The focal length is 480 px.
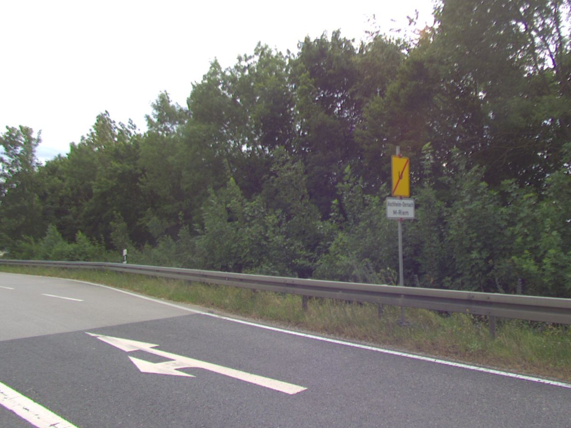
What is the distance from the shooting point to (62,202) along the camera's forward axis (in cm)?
4567

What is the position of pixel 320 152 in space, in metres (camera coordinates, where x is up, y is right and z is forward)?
(2.74, 1.63, 21.89)

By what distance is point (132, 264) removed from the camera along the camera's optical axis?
21.2 m

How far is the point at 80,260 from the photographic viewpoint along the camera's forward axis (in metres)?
28.2

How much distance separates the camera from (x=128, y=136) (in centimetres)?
4308

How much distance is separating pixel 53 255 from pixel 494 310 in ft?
97.1

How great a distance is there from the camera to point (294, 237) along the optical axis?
1427 centimetres

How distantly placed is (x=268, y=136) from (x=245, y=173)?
300 cm

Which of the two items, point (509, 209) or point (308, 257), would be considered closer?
point (509, 209)

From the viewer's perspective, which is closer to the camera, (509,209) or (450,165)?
(509,209)

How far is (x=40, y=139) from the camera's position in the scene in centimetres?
4035

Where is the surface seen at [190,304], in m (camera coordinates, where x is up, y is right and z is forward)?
(-2.15, -2.29, 11.69)

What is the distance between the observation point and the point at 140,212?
3531cm

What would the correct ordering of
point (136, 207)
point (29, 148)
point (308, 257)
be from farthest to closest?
point (29, 148) → point (136, 207) → point (308, 257)

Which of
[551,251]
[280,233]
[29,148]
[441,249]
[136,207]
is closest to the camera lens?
[551,251]

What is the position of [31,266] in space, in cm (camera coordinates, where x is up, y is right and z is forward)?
(-321, -1566, 3034)

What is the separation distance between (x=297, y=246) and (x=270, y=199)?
18.8 ft

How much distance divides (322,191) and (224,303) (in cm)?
889

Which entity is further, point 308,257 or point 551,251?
point 308,257

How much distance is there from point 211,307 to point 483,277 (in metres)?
5.88

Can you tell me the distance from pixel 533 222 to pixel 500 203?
43.8 inches

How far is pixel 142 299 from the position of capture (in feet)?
42.8

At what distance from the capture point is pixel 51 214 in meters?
46.4
